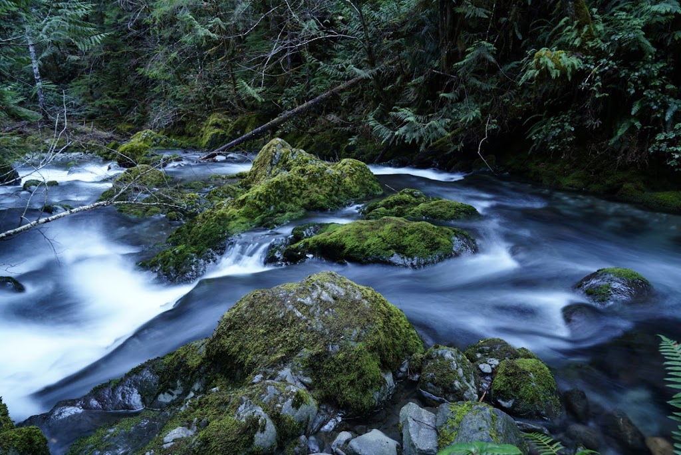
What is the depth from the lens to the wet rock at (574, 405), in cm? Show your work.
Edge pixels: (578, 388), (578, 421)
True size parallel to the image plane ~ 26.2 cm
Size in the image = 421 - 388 = 33 px
Focal length ~ 400 px
Depth = focal length * true size / size in the image = 400 * 26.2 / 33 = 317.6 cm
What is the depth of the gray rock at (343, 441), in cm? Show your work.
Edge pixels: (332, 451), (351, 432)
True size parallel to the image plane ~ 18.0 cm
Size in the image = sqrt((351 - 332)**2 + (451 - 432)**2) = 27 px
Depth = focal length * true size / size in the image = 400 * 18.0 / 27 = 266.7 cm
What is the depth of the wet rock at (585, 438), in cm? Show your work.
Edge pixels: (565, 430), (601, 443)
True size parallel to the image plane ~ 28.0 cm
Size in the image = sqrt((601 - 565)**2 + (443 - 430)**2) = 38 px
Depth = focal length * true size / size in the image = 400 * 28.0 / 38 = 294.7 cm
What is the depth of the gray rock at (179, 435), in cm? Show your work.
Edge pixels: (162, 439), (193, 430)
True size parallel to the image plane ~ 20.0 cm
Size in the image = sqrt((193 - 162)**2 + (439 - 430)**2) = 32 px
Depth = focal length * true size / size in the image = 400 * 20.0 / 32 = 250.0 cm
